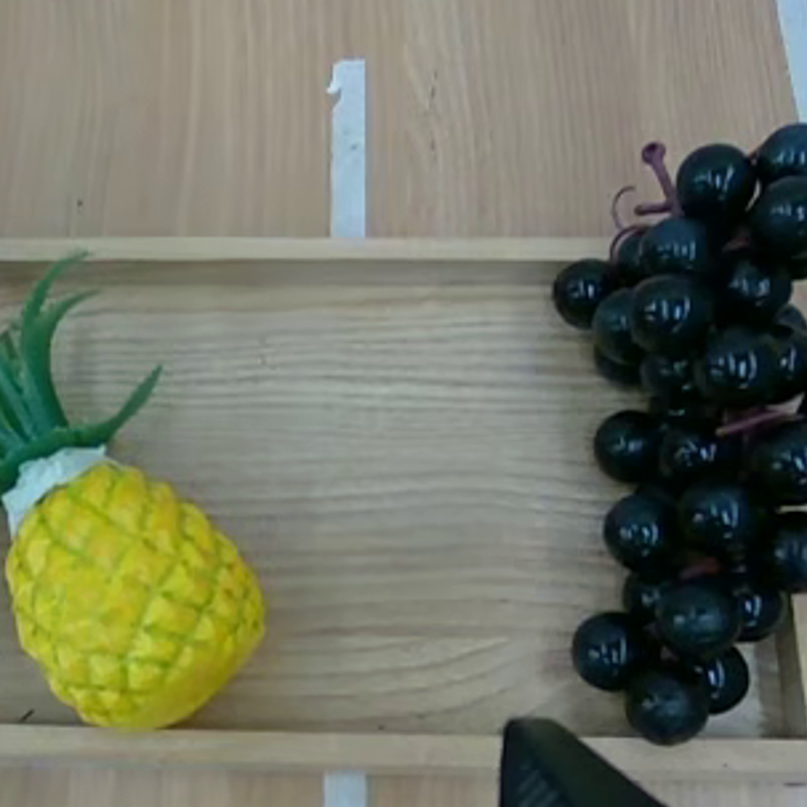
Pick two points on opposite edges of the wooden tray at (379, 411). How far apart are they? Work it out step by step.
Physical size ≈ 15.8 cm
Edge pixels: (349, 765), (361, 240)
Size in the image = √((361 - 349)² + (765 - 240)²) = 525 px
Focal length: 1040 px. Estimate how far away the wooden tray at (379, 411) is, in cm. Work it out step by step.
Depth = focal length · physical size / size in the image = 1040 · 15.8 / 525 = 31.3 cm
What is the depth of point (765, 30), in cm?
37.2
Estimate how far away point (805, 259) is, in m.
0.269
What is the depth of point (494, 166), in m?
0.358
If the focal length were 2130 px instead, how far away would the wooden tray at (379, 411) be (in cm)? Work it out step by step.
Depth = focal length · physical size / size in the image = 2130 · 15.8 / 525 = 64.1 cm
